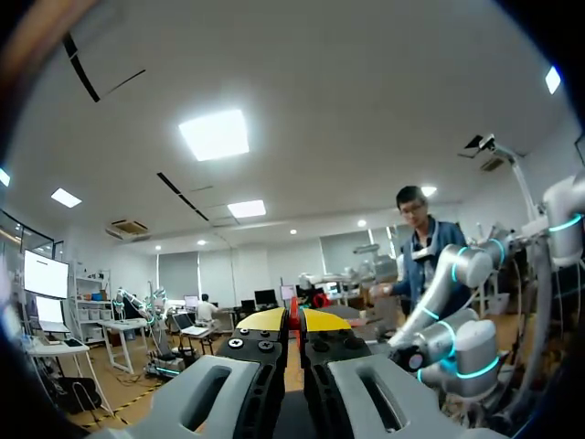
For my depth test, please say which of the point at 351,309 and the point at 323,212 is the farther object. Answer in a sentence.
Of the point at 351,309 and the point at 323,212, the more distant from the viewpoint is the point at 323,212.
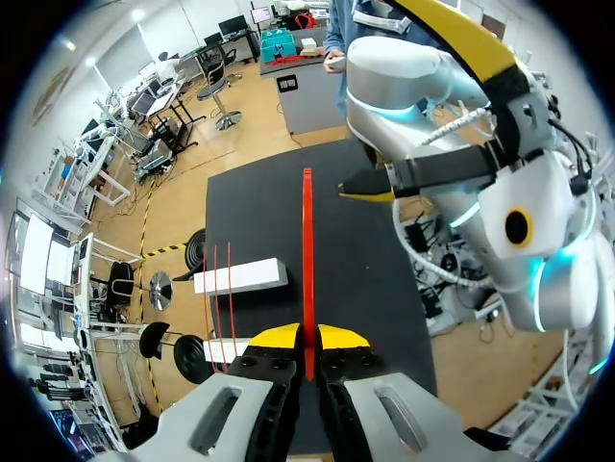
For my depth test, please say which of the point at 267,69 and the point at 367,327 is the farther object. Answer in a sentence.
Of the point at 267,69 and the point at 367,327, the more distant from the viewpoint is the point at 267,69.
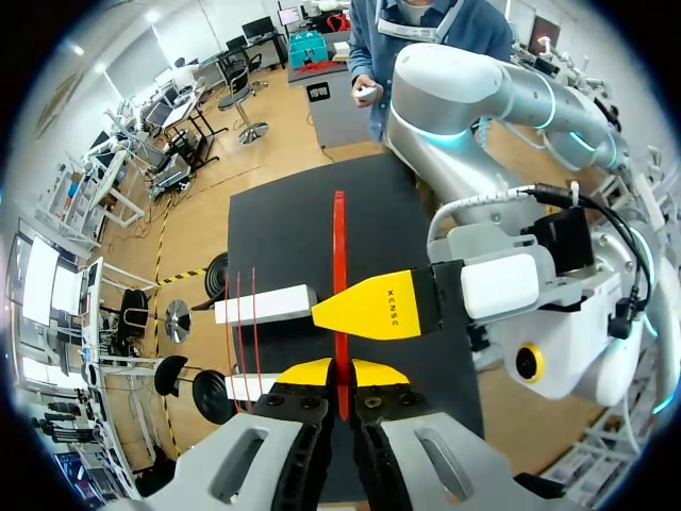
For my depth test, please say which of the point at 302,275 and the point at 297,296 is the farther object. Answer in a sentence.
Of the point at 302,275 and the point at 297,296, the more distant from the viewpoint is the point at 302,275.
